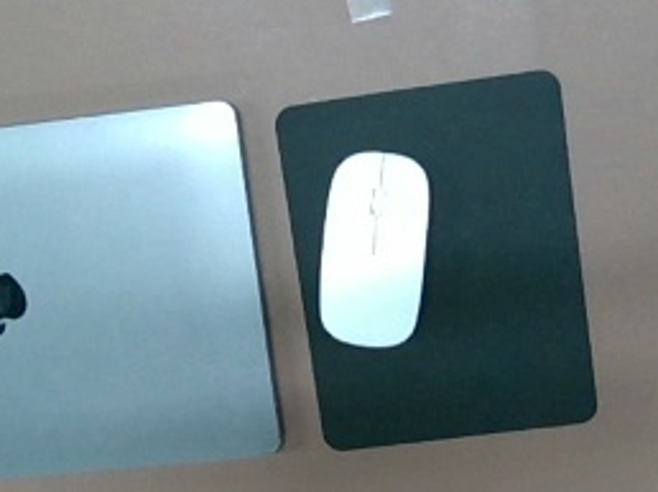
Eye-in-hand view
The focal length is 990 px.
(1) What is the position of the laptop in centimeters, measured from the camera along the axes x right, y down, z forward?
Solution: (-19.8, 4.7, 58.7)
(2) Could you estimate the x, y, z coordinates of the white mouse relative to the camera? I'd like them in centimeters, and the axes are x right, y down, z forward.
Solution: (1.1, -0.3, 55.7)
